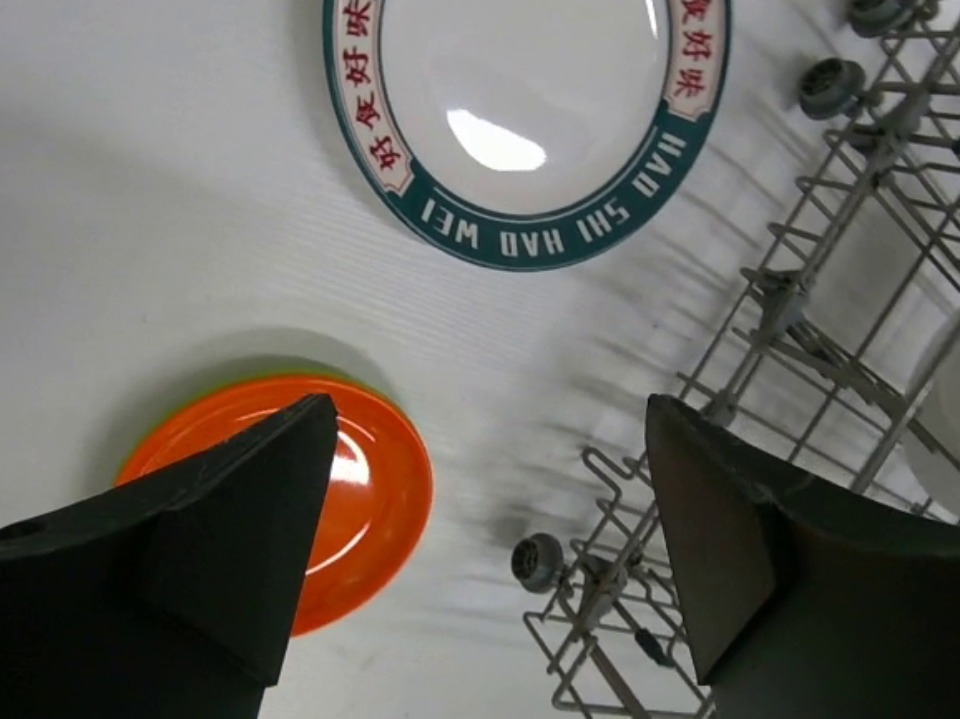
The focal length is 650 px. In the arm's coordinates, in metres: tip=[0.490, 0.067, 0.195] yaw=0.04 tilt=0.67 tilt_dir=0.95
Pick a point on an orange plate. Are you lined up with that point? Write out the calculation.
Orange plate: pixel (376, 494)
Where the gripper would land if lowered vertically: (330, 247)
Error right in the image ≈ 0.010 m
Error up in the image ≈ -0.134 m
Image right, in the arm's axes = (cos(yaw), sin(yaw)) = (cos(0.04), sin(0.04)) = (0.999, 0.040)
Image up, in the arm's axes = (-sin(yaw), cos(yaw)) = (-0.040, 0.999)
Move = error right * image right + error up * image up = 0.010 * (0.999, 0.040) + (-0.134) * (-0.040, 0.999) = (0.015, -0.133) m
Goal = tip + move = (0.490, 0.067) + (0.015, -0.133) = (0.505, -0.066) m
Length of the move = sqrt(0.015^2 + (-0.133)^2) = 0.134 m
Lined up (within 0.02 m)? 0.134 >= 0.02, so no
